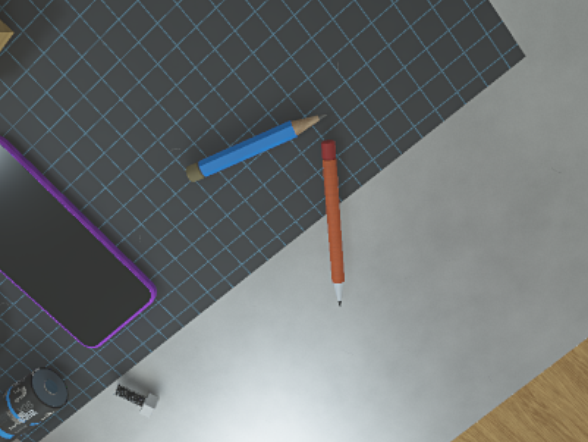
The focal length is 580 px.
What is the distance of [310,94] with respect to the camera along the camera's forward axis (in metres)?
0.36

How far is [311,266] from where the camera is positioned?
39.3cm

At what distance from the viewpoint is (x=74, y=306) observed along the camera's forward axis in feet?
1.30

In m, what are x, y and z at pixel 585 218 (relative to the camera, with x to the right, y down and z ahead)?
(0.190, -0.002, 0.377)

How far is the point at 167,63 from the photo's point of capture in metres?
0.36

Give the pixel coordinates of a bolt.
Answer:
[138, 400]

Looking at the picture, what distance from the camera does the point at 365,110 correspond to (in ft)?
1.18

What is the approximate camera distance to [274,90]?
14.13 inches

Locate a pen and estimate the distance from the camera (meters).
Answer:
(333, 216), 0.372 meters

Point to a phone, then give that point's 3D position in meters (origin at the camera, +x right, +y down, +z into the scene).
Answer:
(41, 241), at (-0.165, 0.014, 0.384)

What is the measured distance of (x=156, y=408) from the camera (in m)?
0.43

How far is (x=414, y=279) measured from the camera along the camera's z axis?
1.291ft

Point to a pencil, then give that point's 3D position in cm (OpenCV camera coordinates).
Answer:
(250,147), at (-2.7, -4.4, 36.0)

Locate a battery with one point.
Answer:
(19, 408)

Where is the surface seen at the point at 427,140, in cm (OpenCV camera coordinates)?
(8.3, -5.0, 36.5)
